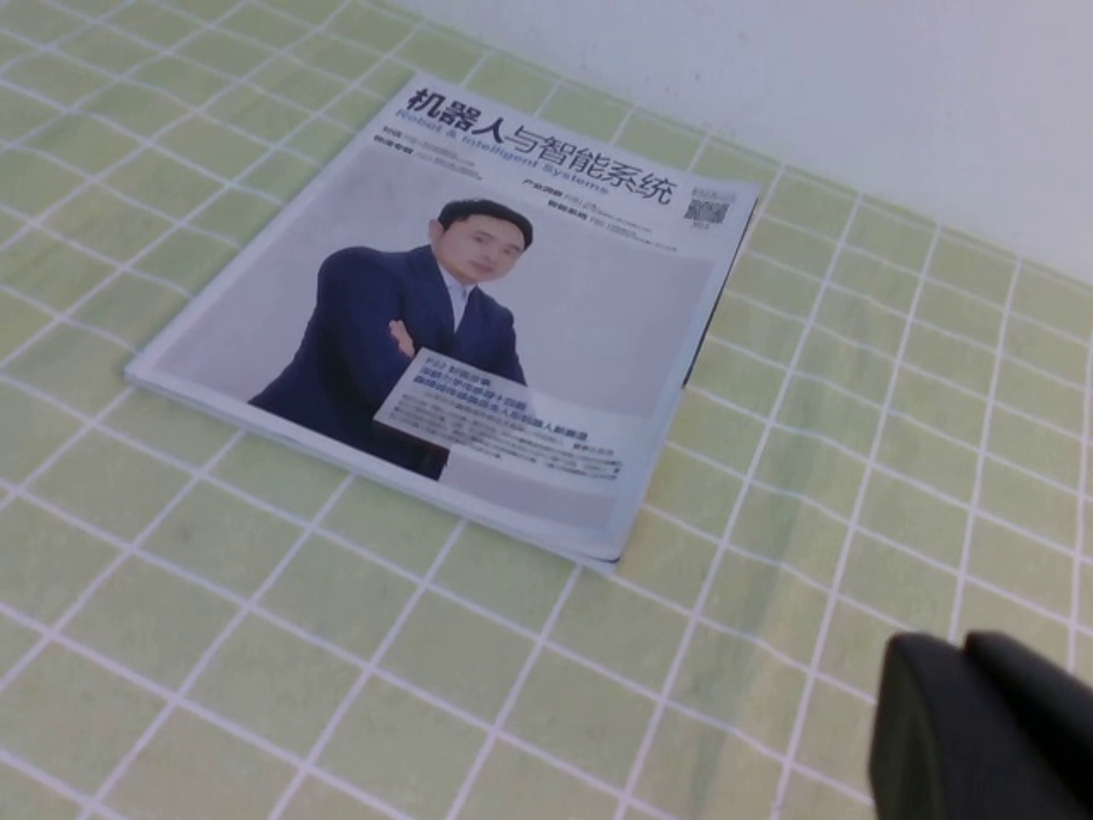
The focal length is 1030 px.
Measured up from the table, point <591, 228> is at 0 mm.
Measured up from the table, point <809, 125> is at 24 mm.
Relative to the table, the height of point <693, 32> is 51 mm.
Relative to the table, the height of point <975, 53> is 96 mm.
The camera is 336 mm above the table.
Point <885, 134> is 37 mm above the table.
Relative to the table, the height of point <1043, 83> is 94 mm.
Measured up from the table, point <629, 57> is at 23 mm.
